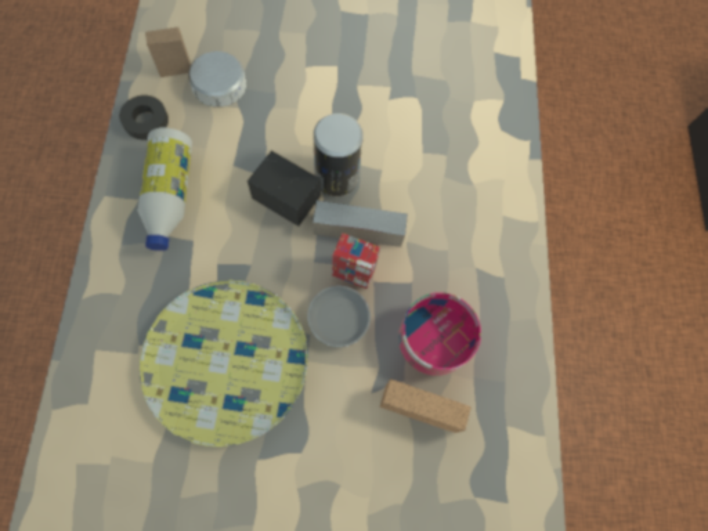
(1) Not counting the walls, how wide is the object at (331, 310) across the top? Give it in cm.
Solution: Roughly 8 centimeters.
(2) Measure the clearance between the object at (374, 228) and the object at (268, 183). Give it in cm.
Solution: Roughly 1 centimeter.
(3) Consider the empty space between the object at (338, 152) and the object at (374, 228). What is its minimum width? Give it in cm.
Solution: Roughly 3 centimeters.
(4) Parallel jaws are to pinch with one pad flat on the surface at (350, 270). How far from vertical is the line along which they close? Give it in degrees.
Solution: Roughly 90 deg.
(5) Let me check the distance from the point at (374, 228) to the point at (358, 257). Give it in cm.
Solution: Roughly 7 centimeters.
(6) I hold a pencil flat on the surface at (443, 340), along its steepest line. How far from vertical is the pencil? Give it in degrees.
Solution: Roughly 90 deg.
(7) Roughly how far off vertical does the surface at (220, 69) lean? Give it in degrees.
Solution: Roughly 90 deg.
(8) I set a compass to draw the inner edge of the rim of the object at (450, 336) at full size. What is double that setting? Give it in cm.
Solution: Roughly 10 centimeters.
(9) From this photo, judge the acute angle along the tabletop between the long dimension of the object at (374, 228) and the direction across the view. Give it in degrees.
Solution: Roughly 8 deg.
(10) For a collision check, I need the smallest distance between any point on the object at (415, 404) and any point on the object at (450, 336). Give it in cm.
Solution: Roughly 3 centimeters.
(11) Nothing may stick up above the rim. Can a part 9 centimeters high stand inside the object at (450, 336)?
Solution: No.
